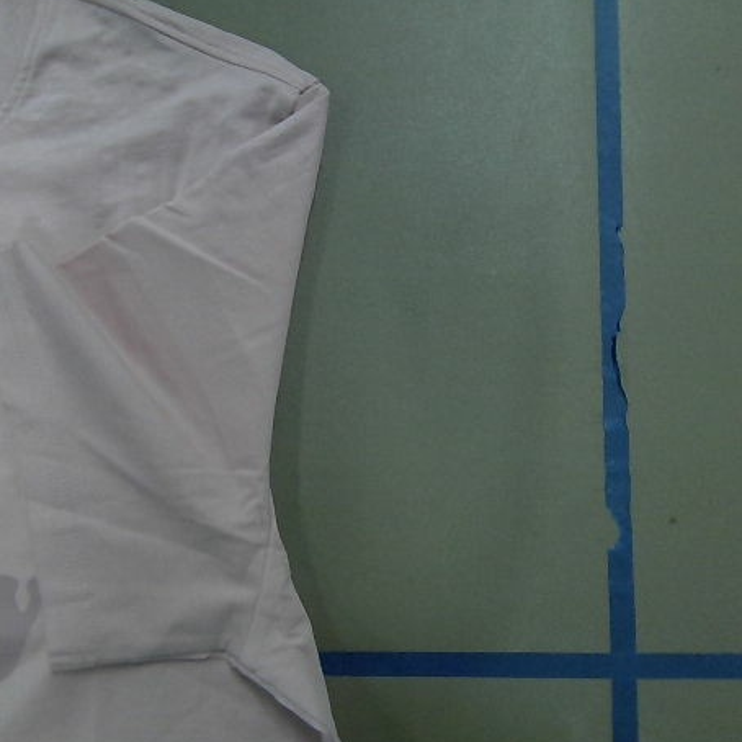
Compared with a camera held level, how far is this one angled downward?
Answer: 85°
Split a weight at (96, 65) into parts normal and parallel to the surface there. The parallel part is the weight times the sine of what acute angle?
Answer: 0°
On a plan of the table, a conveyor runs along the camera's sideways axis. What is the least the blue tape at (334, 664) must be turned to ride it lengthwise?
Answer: 1°
